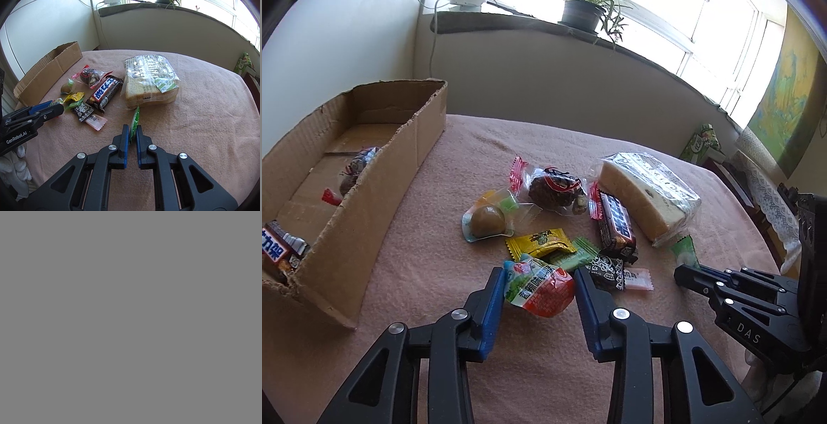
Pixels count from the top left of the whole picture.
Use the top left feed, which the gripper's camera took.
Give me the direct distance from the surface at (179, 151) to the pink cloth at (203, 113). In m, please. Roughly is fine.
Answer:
0.08 meters
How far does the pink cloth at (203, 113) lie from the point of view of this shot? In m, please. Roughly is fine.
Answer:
0.13 meters
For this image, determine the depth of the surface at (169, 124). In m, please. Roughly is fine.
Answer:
0.13 meters
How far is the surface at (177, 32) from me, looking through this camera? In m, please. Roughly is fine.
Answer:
0.47 meters
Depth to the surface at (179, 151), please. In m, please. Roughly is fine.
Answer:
0.10 meters
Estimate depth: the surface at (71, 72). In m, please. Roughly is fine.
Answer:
0.24 meters
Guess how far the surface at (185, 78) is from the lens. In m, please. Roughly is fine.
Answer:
0.18 meters
